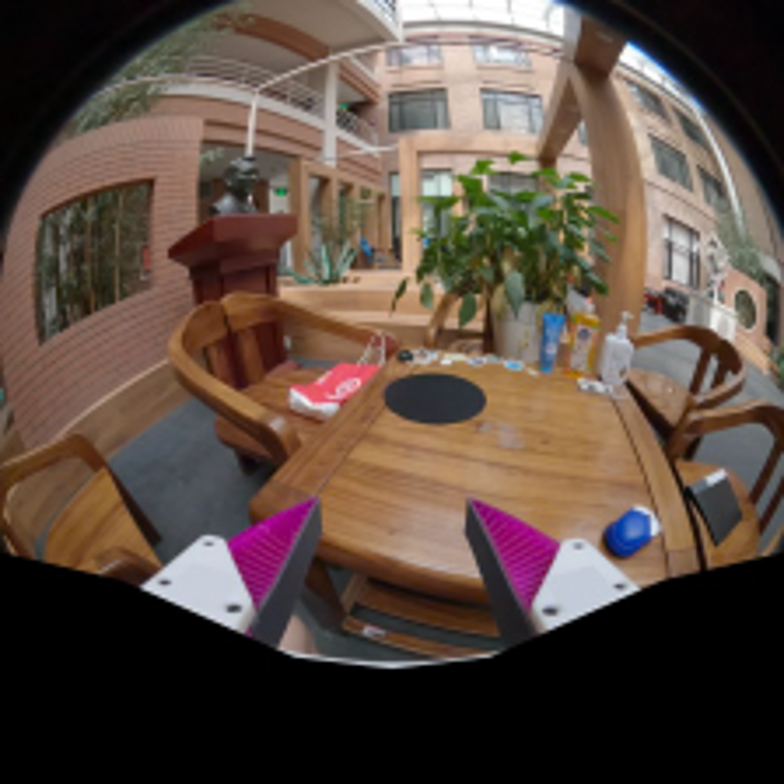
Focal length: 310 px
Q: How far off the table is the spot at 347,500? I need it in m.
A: 0.000
